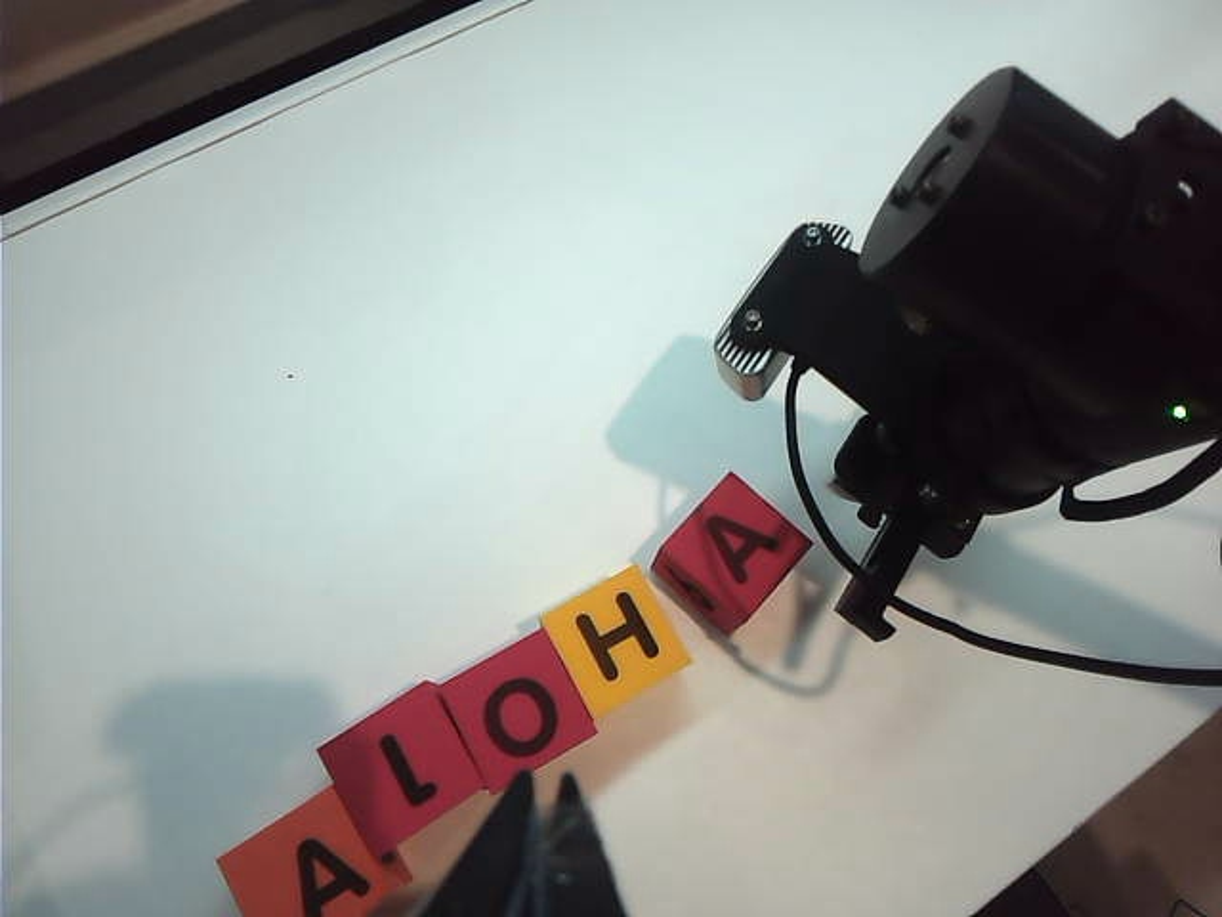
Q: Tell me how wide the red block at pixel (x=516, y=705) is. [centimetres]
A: Close to 5.0 centimetres.
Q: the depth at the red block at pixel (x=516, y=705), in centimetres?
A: The camera is 37.0 centimetres from the red block at pixel (x=516, y=705).
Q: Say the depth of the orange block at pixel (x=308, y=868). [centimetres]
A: The camera is 34.6 centimetres from the orange block at pixel (x=308, y=868).
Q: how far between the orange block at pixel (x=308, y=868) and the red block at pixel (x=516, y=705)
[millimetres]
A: Roughly 101 millimetres in a straight line.
